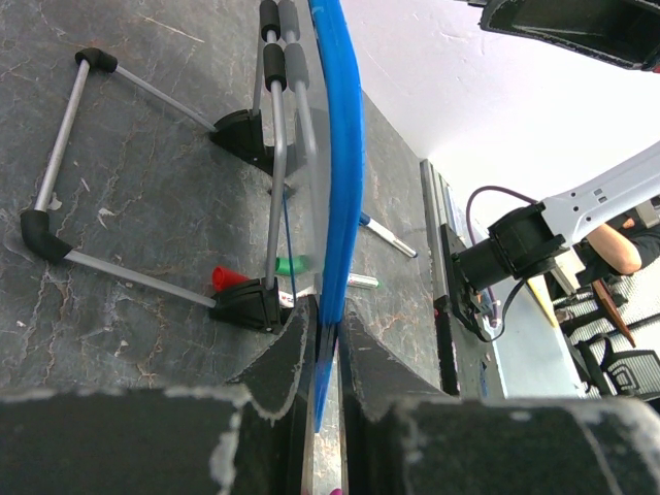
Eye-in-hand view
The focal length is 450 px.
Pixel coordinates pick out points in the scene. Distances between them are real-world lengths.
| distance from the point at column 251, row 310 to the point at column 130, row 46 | 21 cm. |
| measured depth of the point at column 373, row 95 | 80 cm. |
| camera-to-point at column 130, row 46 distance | 32 cm. |
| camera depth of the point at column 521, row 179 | 90 cm. |
